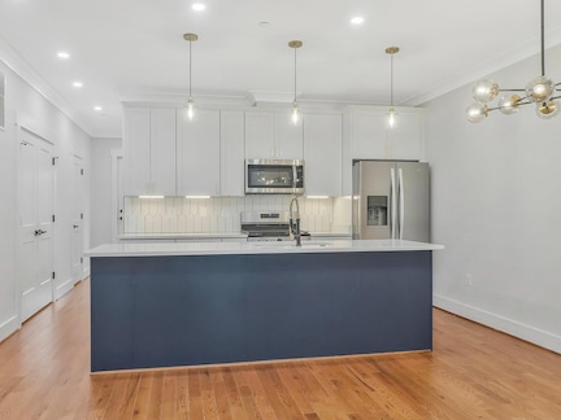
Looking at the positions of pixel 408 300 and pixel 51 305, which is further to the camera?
pixel 51 305

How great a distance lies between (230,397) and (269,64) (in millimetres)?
3167

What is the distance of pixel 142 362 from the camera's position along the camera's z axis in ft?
9.70

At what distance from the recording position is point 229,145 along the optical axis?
17.2 feet

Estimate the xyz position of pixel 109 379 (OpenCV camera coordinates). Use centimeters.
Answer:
(-126, 124, 282)

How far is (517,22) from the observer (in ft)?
11.2

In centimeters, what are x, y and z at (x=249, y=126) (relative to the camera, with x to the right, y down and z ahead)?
(-42, -112, 532)

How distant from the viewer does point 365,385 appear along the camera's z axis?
2846mm

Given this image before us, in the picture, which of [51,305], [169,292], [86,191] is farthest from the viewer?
[86,191]

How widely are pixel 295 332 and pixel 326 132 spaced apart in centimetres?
313

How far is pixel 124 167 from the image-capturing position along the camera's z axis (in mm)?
4992

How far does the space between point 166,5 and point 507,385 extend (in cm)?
369

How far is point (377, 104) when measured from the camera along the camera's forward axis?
18.9 feet

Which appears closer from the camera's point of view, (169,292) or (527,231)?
(169,292)

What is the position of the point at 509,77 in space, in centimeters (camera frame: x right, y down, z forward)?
(228, -133, 415)

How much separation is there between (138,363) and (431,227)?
3.98 m

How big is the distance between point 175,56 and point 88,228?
14.9ft

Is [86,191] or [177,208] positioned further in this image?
[86,191]

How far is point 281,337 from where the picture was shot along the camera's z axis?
3.24m

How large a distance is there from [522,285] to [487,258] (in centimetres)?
49

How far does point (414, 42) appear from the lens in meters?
3.72

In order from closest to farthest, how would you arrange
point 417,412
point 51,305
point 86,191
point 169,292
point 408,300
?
point 417,412 → point 169,292 → point 408,300 → point 51,305 → point 86,191

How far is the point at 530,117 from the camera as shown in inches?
153
